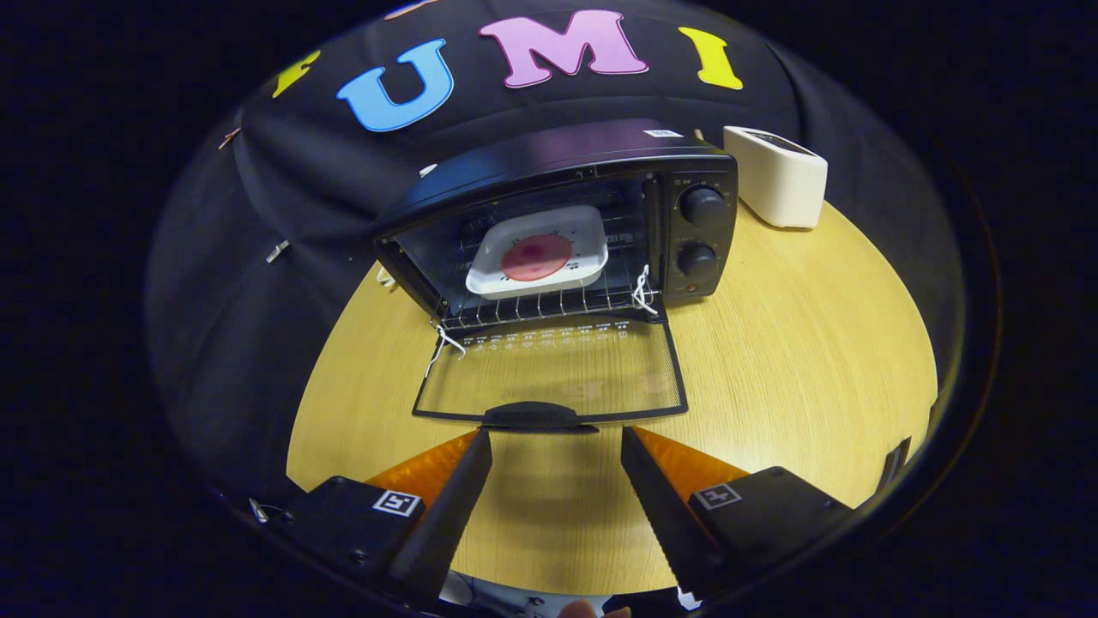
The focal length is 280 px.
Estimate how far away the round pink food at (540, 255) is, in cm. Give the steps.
True size ~ 8.5 cm
Edges: (502, 271), (572, 243)
Apparent size = sqrt((572 - 502)**2 + (271 - 243)**2) = 75 px
Depth = focal length * true size / apparent size = 280 * 8.5 / 75 = 31.7 cm
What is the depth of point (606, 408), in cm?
25.1
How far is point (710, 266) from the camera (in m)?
0.22
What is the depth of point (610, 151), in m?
0.18
